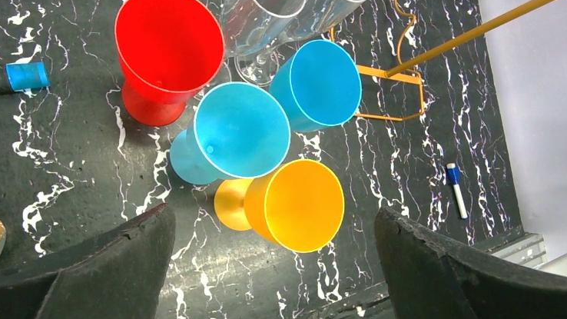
- side-to-side offset of the yellow cup at [298, 205] from fingertips
I need it in inches. Leave out the unit. Count right as positive.
= 0.9
- Gripper needs to go left or right to reach the red cup at [167, 44]?
= left
- If the gripper moves 20 inches in the direction it points, is it still short of the red cup at [167, 44], or not? Yes or no?
= No.
- In the direction the gripper is pointing, how far off is the yellow cup at [298, 205] (inches)? Leave out the unit.
= 4.5
